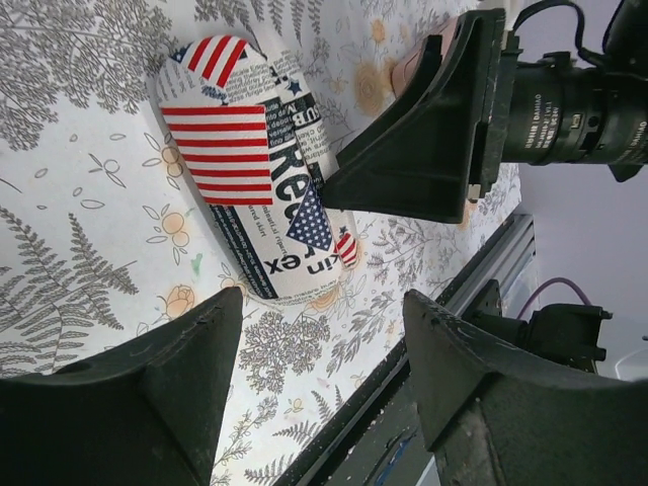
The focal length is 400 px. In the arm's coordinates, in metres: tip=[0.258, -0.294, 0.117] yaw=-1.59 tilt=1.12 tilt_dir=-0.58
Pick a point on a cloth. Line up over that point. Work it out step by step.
Cloth: pixel (113, 248)
Spot straight below the gripper: (180, 279)
Error right in the picture ~ -0.035 m
Error up in the picture ~ 0.017 m
Picture right, in the arm's axes = (cos(yaw), sin(yaw)) = (cos(-1.59), sin(-1.59)) = (-0.019, -1.000)
Picture up, in the arm's axes = (-sin(yaw), cos(yaw)) = (1.000, -0.019)
Move = error right * picture right + error up * picture up = -0.035 * (-0.019, -1.000) + 0.017 * (1.000, -0.019) = (0.018, 0.035) m
Target = tip + move = (0.258, -0.294) + (0.018, 0.035) = (0.276, -0.259) m
Length of the move = sqrt(0.018**2 + 0.035**2) = 0.039 m
Lined up before the move (within 0.02 m)? 0.039 >= 0.02, so no
